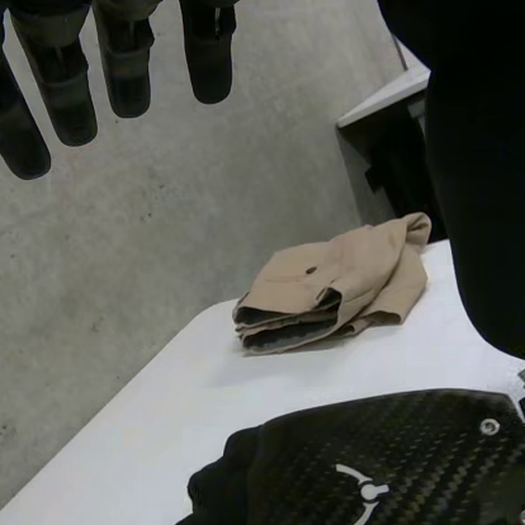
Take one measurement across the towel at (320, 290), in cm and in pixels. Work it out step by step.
True span ~ 23.5 cm
Edges: (233, 313), (421, 265)
Span in the image = sqrt((421 - 233)**2 + (313 - 265)**2) = 194 px
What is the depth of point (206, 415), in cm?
57.2
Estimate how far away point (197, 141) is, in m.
1.083
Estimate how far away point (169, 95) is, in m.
1.043
